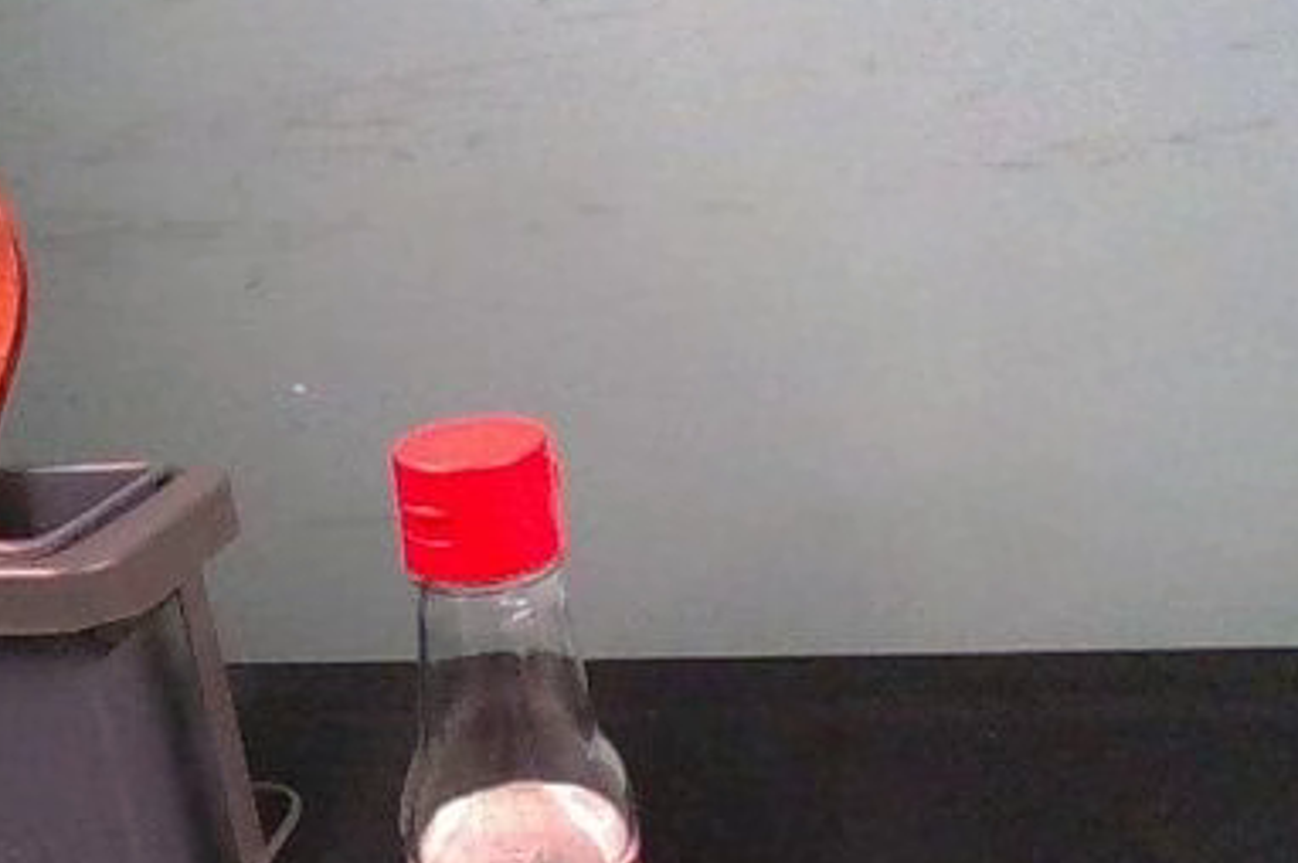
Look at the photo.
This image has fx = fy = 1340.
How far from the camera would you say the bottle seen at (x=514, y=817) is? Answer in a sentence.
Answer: The camera is separated from the bottle seen at (x=514, y=817) by 9.9 inches.
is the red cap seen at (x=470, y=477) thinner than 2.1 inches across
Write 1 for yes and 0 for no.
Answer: 1
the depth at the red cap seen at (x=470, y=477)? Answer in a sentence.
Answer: From where the picture was taken, the red cap seen at (x=470, y=477) is about 9.2 inches away.
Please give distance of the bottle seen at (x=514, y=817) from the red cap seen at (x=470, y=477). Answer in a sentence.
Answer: The bottle seen at (x=514, y=817) and the red cap seen at (x=470, y=477) are 2.6 inches apart.
